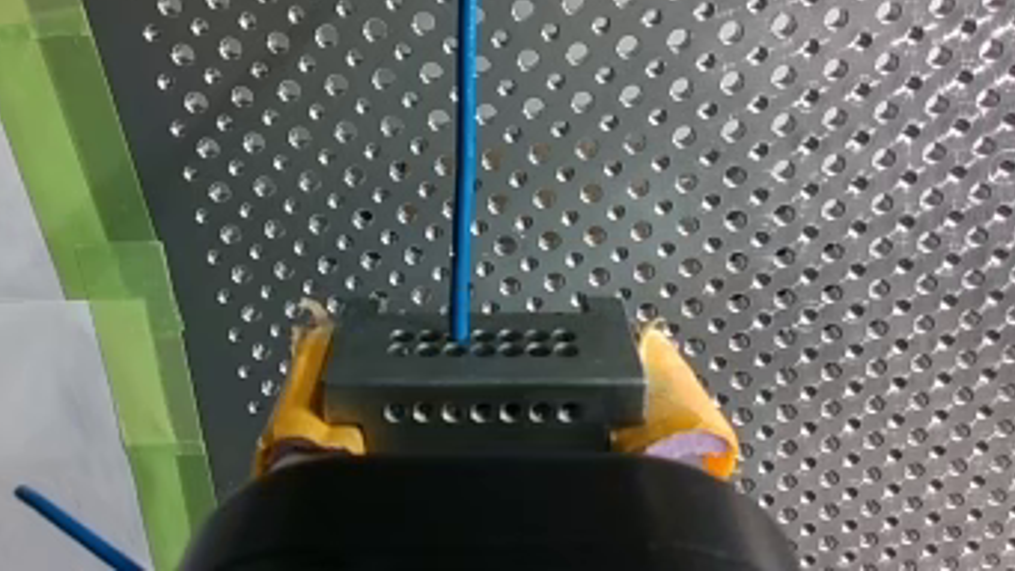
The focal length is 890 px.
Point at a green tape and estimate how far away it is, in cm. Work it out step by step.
Pixel: (69, 156)
Edges: (37, 216), (137, 185)
Span in pixels = sqrt((137 - 37)^2 + (216 - 185)^2) = 105 px
True span ≈ 4.9 cm
Depth = focal length * true span / span in pixels = 890 * 4.9 / 105 = 41.5 cm
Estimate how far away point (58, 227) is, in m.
0.40
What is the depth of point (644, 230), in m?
0.39
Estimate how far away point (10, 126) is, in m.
0.38
